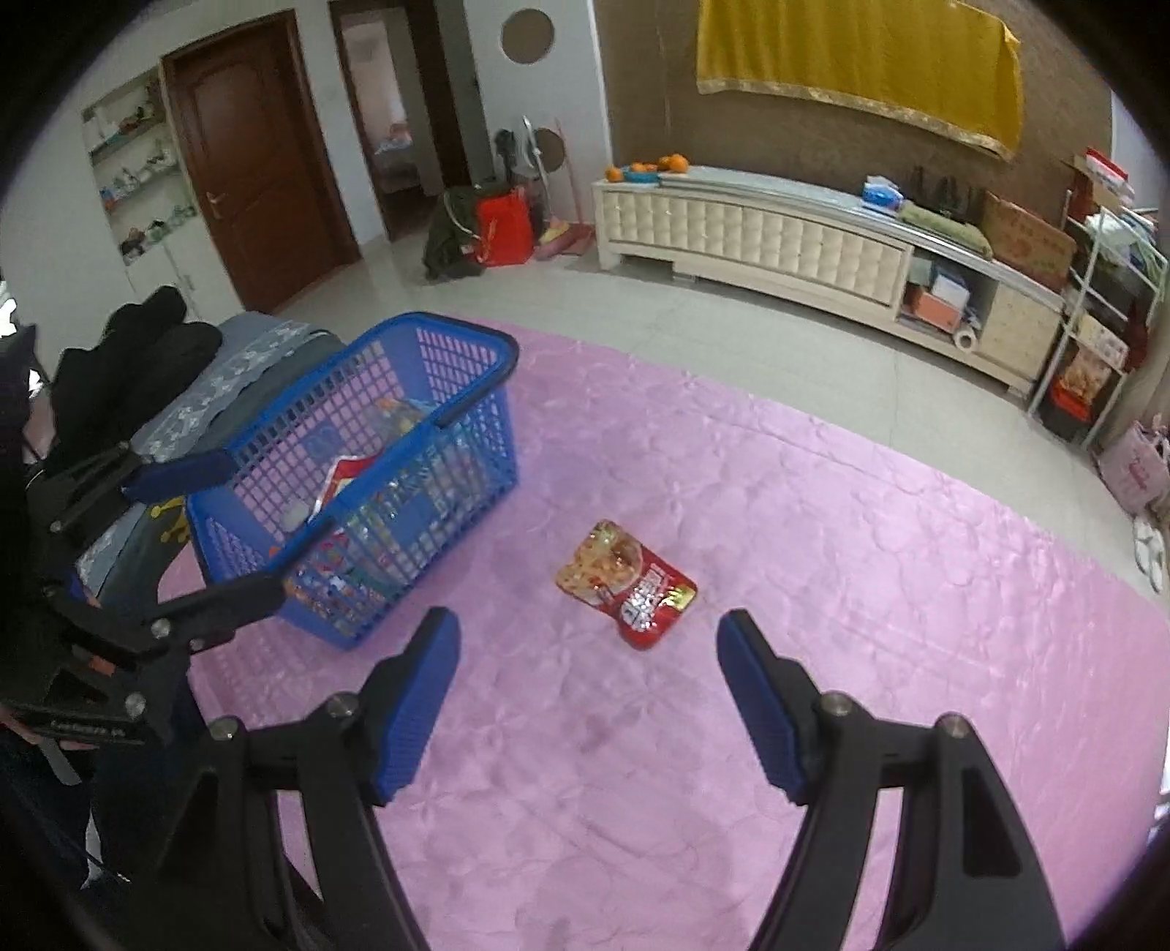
depth reading for the small red noodle packet located at (611, 573) (millimetres) = 270
object width the small red noodle packet located at (611, 573) (millimetres) = 48
the blue basket located at (351, 562)/the pink cloth located at (591, 797) closer to camera = pink cloth
